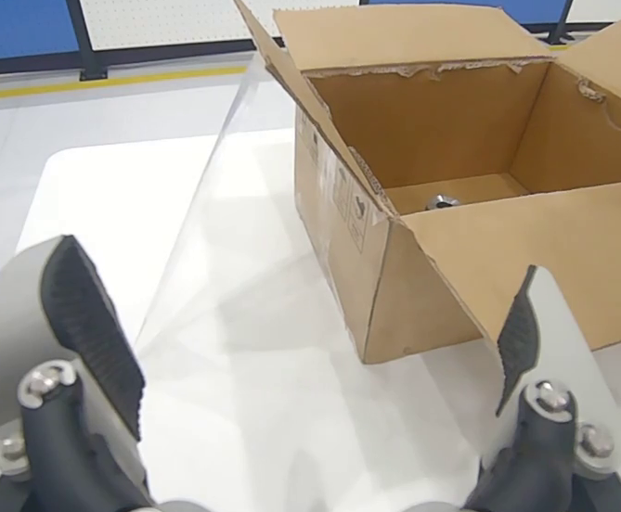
How far into the scene is the point at (337, 31), counting from the camera? Use a full sentence.

Looking through the camera, the point at (337, 31) is about 48 cm away.

Between the point at (64, 274) and the point at (337, 31), what's the distance? Use a full sentence.

The real-world distance between the point at (64, 274) and the point at (337, 31) is approximately 46 cm.

What depth does the camera see the point at (167, 374) at? Use a full sentence.

The picture puts the point at (167, 374) at a depth of 36 cm.

What distance separates the point at (64, 274) from the camera? Use a full sentence.

Along the camera's viewing axis, the point at (64, 274) is 10 cm out.

What's the distance from my viewpoint to the point at (211, 440)? Use a full sentence.

From the viewpoint of this photo, the point at (211, 440) is 33 cm away.

How far would I have to move to get from the point at (455, 130) to the point at (211, 440) in a straight line? Use a full sentence.

The real-world distance between the point at (455, 130) and the point at (211, 440) is approximately 43 cm.

Depth reading at the point at (466, 132)? Use a full sentence.

Looking through the camera, the point at (466, 132) is about 53 cm away.

